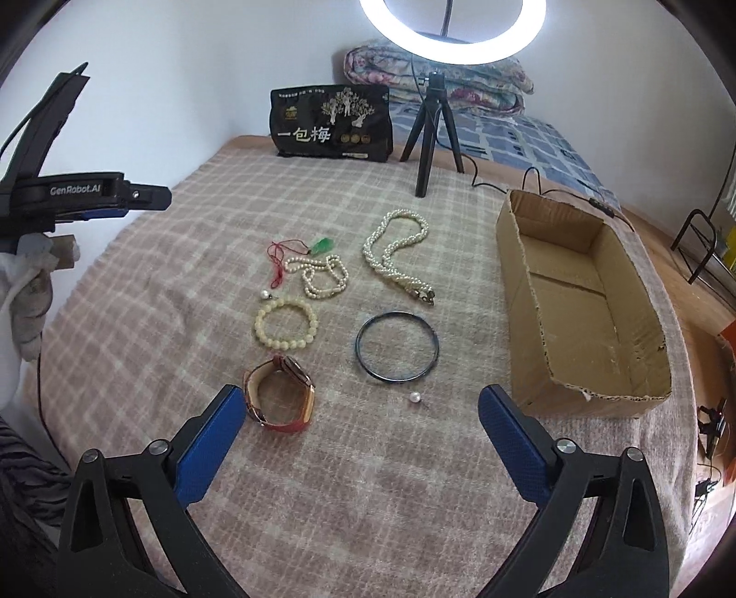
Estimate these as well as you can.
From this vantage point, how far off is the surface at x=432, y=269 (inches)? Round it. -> 11 inches
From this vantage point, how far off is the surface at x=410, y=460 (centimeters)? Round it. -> 18 centimeters
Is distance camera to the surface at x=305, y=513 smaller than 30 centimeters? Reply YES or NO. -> YES
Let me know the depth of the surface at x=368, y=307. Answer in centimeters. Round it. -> 26 centimeters
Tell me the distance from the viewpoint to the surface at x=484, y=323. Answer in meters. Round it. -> 0.25 meters
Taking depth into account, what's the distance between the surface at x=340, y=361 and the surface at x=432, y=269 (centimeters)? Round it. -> 14 centimeters
